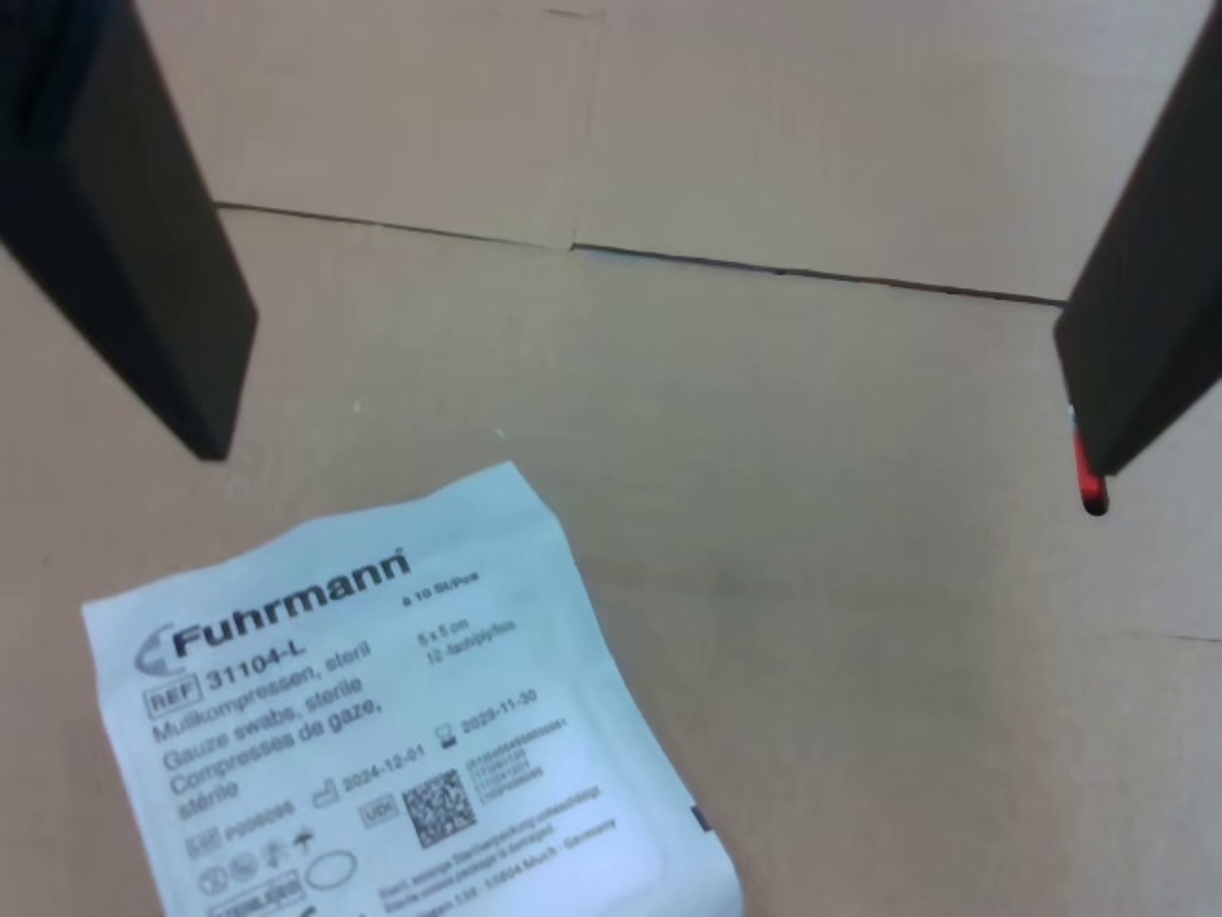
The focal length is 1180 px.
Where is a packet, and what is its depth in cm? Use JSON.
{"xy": [409, 736], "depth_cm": 17.1}
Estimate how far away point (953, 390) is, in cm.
24.5
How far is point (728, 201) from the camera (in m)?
0.267
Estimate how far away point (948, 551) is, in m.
0.225
